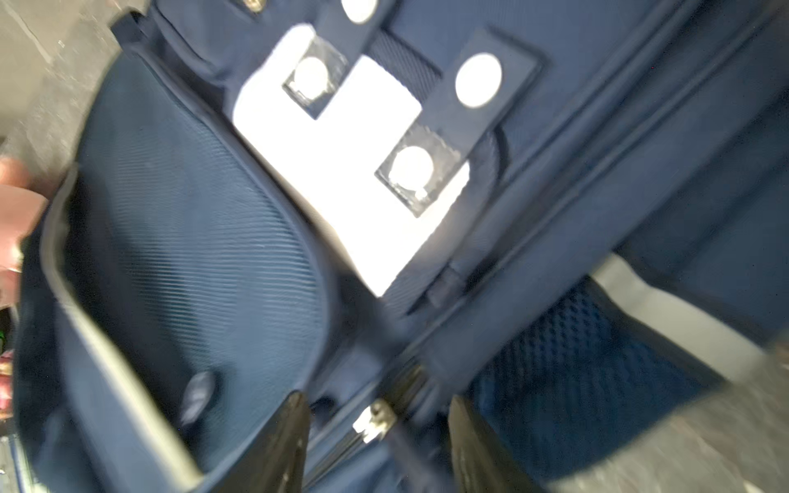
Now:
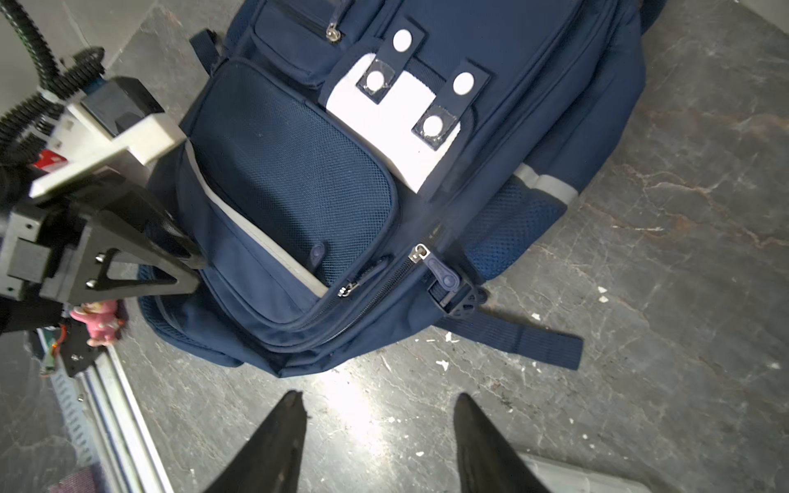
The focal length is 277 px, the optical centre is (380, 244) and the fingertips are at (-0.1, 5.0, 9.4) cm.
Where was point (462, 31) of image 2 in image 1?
out of view
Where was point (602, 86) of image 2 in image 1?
out of view
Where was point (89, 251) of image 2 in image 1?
out of view
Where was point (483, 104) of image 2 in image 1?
[523, 126]
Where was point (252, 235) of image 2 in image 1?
[93, 350]
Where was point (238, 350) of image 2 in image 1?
out of view
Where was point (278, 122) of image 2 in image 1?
[168, 146]
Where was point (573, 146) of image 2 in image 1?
[739, 233]
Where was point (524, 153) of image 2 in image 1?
[618, 231]
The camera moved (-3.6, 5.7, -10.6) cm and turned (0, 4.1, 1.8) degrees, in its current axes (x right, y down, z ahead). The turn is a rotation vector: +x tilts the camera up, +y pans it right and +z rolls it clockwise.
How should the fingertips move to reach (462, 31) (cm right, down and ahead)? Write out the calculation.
Same point in image 1: out of view, so can't triangulate
Estimated depth ≈ 20.9 cm
Right of the camera ≈ 6.2 cm
Down from the camera ≈ -15.2 cm
Offset = (right, down, depth) - fingertips = (6.2, -15.2, 20.9) - (-0.1, 5.0, 9.4) = (6.3, -20.2, 11.5) cm
Would closing now pinch that exact spot? no
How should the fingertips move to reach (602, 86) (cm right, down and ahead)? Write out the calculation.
Same point in image 1: out of view, so can't triangulate
Estimated depth ≈ 17.8 cm
Right of the camera ≈ 14.3 cm
Down from the camera ≈ -9.5 cm
Offset = (right, down, depth) - fingertips = (14.3, -9.5, 17.8) - (-0.1, 5.0, 9.4) = (14.4, -14.5, 8.4) cm
Would closing now pinch that exact spot? no
